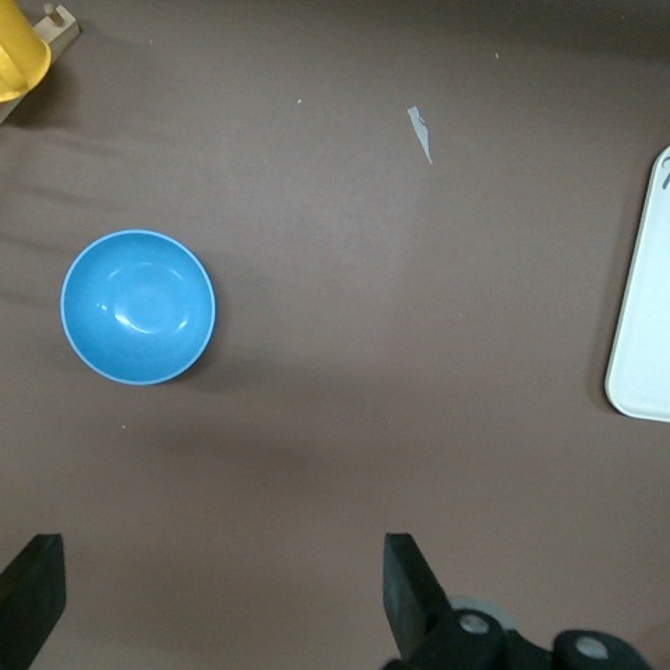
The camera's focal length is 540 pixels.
In the photo, the blue bowl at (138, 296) is found to the left of the gripper.
In the gripper frame, the vertical correction needed to align with the blue bowl is 7.4 cm up.
The forward offset of the blue bowl from the gripper's fingertips along the tool axis is 35.0 cm.
